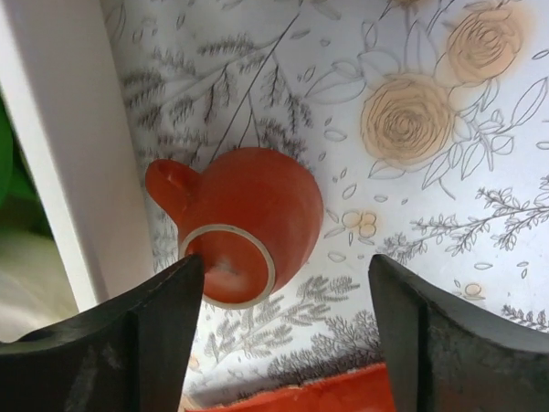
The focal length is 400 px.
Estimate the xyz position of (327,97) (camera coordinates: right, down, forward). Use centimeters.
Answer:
(2.3, -4.7, 17.2)

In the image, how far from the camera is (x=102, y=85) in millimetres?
157

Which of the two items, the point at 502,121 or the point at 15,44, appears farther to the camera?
the point at 502,121

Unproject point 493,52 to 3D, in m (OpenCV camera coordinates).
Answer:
(0.087, -0.061, 0.153)

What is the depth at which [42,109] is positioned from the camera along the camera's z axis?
109mm

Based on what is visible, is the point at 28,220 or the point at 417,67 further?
the point at 28,220

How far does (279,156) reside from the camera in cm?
17.9

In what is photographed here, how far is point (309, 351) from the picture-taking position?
0.229m

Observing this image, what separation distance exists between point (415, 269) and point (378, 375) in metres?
0.066

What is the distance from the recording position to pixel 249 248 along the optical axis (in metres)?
0.142

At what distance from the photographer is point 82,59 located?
140 mm

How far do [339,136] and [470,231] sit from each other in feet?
0.254

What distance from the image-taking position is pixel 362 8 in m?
0.156

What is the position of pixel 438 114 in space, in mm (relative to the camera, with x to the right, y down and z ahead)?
(70, -39, 166)

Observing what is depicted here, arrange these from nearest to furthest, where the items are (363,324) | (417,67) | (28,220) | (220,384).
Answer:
(417,67)
(28,220)
(363,324)
(220,384)

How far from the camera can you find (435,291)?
101mm

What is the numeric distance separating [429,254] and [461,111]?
0.069m

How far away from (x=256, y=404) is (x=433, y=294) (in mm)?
179

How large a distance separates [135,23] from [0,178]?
0.085 metres

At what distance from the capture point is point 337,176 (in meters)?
0.185

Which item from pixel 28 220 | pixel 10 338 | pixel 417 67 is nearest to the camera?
pixel 10 338

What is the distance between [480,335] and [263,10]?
0.146 meters

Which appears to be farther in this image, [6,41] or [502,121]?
[502,121]
